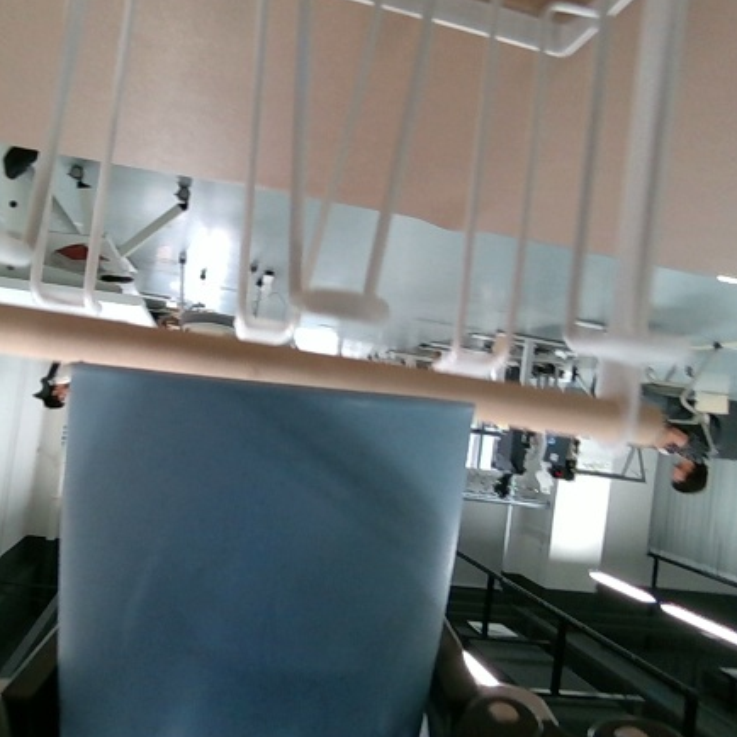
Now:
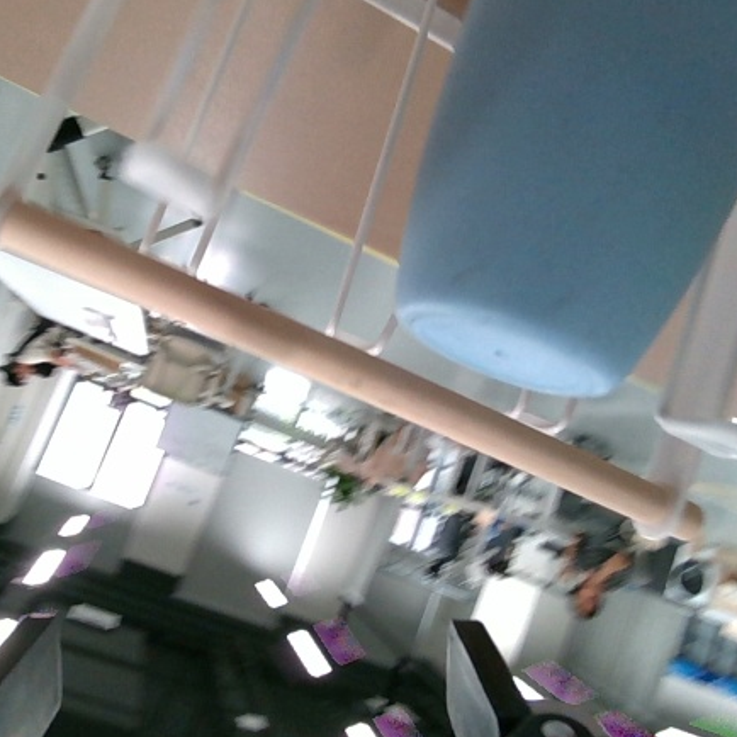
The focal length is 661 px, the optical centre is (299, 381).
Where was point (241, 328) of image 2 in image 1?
[123, 351]
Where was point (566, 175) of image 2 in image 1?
moved
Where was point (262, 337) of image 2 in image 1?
[146, 354]
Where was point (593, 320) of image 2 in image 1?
moved
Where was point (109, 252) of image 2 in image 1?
out of view
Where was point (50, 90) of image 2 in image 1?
out of view
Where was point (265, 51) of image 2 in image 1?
[141, 36]
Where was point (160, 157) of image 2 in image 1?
out of view
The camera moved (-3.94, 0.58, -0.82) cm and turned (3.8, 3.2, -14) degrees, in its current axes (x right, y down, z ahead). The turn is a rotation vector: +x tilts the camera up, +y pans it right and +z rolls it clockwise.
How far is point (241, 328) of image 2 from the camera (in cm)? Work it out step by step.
Match in image 1: (123, 351)
Lens distortion: small
With the camera's turn undone = (123, 351) rotated by (-3.8, -3.2, 14) degrees = (91, 348)
Parallax in x = 91 - 241 = -150 px
Pixels from centre = 91 - 299 = -208 px
Depth = (focal length * move right - pixels from centre * move ahead) / parallax = (661 * (-3.94) - (-208) * (-0.82)) / (-150) = (-2604.34 - 170.56) / (-150) = -2774.9 / (-150) = 18.5 cm
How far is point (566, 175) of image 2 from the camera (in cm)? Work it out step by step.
Match in image 1: it moved, so can't triangulate
Estimated depth ~ 13.7 cm
